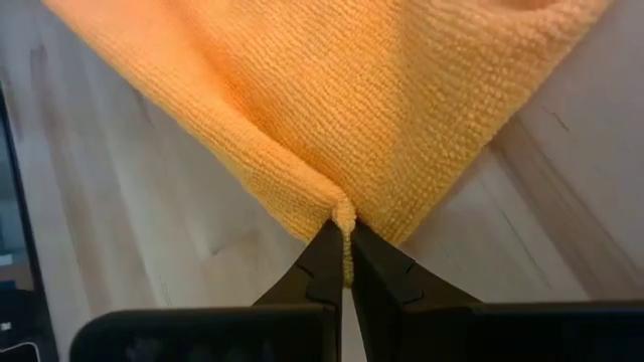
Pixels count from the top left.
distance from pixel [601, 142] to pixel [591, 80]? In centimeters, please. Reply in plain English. Roughly 1.4 cm.
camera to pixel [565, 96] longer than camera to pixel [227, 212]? no
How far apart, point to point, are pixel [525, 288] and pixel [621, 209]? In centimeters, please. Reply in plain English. I'd say 2.6 cm.
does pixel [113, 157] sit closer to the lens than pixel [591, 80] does no
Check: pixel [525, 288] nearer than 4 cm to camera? no
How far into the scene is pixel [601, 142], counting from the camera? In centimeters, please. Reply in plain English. The depth is 7.1 cm.
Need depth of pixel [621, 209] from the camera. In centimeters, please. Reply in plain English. That's 6.9 cm.
